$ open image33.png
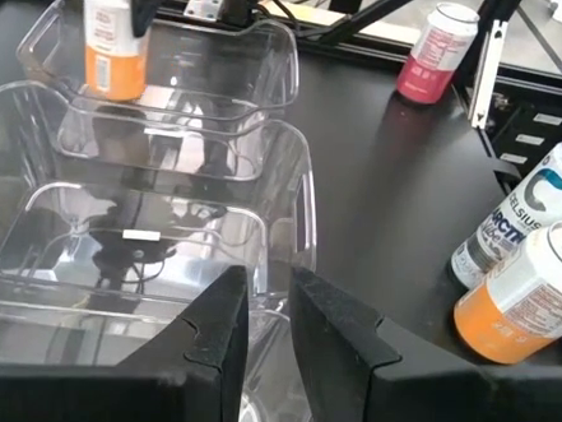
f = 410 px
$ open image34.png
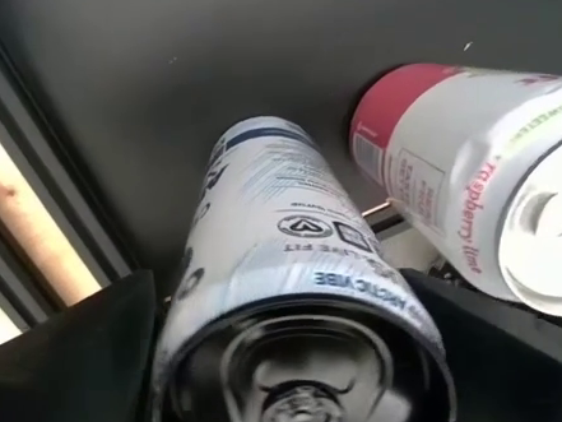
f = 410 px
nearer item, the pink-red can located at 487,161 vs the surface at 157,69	the pink-red can located at 487,161
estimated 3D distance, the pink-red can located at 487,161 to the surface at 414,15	11 cm
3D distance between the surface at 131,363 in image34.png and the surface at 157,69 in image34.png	15 cm
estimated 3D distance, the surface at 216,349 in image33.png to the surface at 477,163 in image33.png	56 cm
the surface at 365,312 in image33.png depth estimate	8 cm
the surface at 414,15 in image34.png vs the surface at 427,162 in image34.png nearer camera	the surface at 427,162 in image34.png
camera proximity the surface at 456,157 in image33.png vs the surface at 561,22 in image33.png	the surface at 456,157 in image33.png
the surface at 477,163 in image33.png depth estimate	56 cm
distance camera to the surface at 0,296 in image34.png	23 cm
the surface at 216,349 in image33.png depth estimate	6 cm
